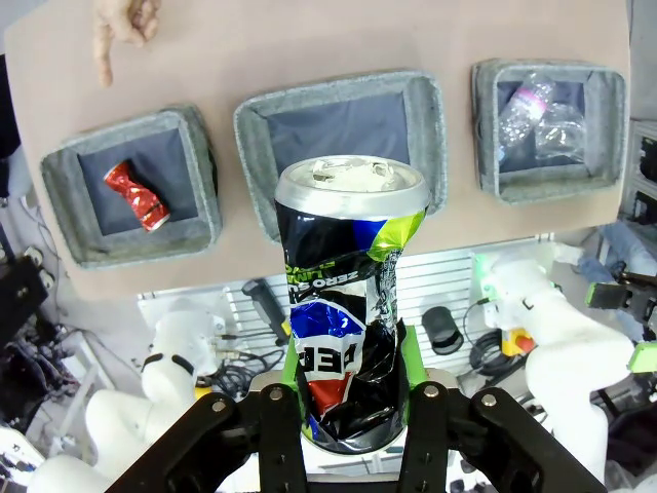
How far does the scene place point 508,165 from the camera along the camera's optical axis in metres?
0.59

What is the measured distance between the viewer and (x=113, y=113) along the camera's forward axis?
51.4 centimetres

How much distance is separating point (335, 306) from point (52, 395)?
299.9cm

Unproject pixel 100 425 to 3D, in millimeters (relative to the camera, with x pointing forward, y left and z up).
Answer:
(490, 389, -290)

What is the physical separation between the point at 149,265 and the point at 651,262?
1.76 meters

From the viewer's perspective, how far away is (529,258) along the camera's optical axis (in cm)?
82.9

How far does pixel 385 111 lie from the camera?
543 millimetres

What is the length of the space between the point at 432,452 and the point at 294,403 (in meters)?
0.04

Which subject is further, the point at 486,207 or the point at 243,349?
the point at 243,349

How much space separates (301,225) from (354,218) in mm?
15

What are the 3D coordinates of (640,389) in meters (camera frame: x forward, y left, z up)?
(2.389, -2.828, -1.262)

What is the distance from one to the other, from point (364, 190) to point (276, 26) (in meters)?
0.51

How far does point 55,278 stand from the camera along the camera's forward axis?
1651mm

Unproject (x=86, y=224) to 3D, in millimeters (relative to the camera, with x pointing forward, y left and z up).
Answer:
(588, 457, 52)

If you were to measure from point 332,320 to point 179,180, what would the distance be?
0.55 m

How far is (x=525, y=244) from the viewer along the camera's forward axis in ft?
2.76

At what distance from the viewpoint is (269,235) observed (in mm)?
550

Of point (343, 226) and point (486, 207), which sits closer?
point (343, 226)

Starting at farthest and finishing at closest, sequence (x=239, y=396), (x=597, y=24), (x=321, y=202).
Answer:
1. (x=239, y=396)
2. (x=597, y=24)
3. (x=321, y=202)

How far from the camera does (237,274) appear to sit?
2.192 ft

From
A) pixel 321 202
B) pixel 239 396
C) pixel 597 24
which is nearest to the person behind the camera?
pixel 321 202

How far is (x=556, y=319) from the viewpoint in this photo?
2.091 feet
